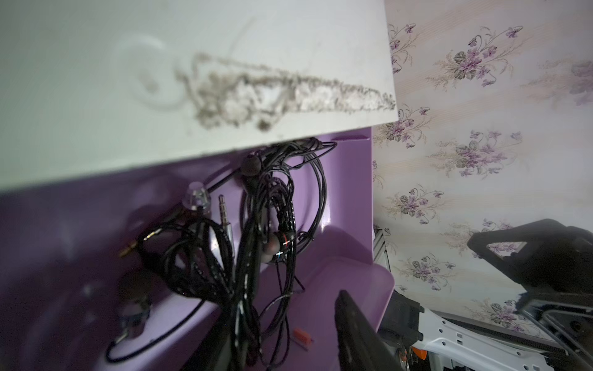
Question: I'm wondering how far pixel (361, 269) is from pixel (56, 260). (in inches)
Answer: 7.4in.

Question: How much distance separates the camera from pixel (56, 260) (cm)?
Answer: 6.6cm.

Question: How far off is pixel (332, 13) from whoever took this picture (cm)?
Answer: 7.3cm.

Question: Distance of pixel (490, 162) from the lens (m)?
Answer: 0.541m.

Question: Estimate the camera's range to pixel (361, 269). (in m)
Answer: 0.186m.

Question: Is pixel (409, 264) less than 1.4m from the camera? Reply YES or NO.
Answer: YES.

